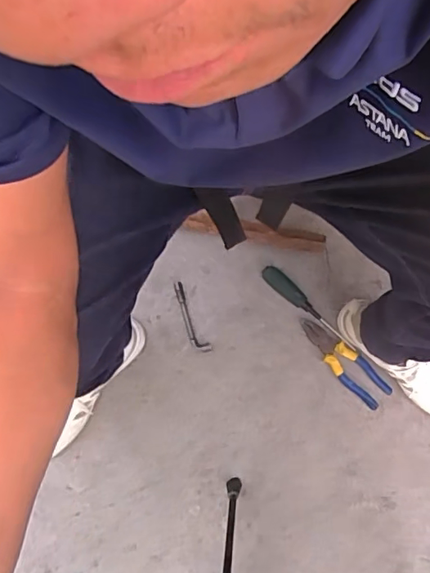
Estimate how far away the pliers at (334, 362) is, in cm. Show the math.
Edges: (301, 317), (382, 390)
Physical size across the view ≈ 19.4 cm
Size in the image = sqrt((382 - 301)^2 + (390 - 317)^2) = 109 px
Focal length ≈ 510 px
Depth = focal length * physical size / size in the image = 510 * 19.4 / 109 = 90.8 cm
